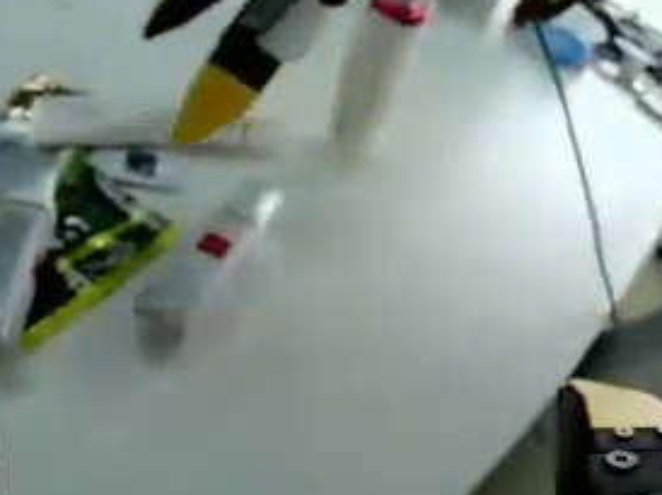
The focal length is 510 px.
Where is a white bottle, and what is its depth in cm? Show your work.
Pixel: (392, 18)
Edge pixels: (350, 44), (406, 67)
Size in pixels = √((406 − 350)² + (67 − 44)²) = 61 px
Real size ≈ 4.4 cm
Distance from the camera = focal length × real size ÷ size in pixels = 510 × 4.4 ÷ 61 = 36.8 cm
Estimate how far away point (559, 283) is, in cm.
33.8
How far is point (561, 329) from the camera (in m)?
0.299
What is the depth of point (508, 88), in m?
0.652
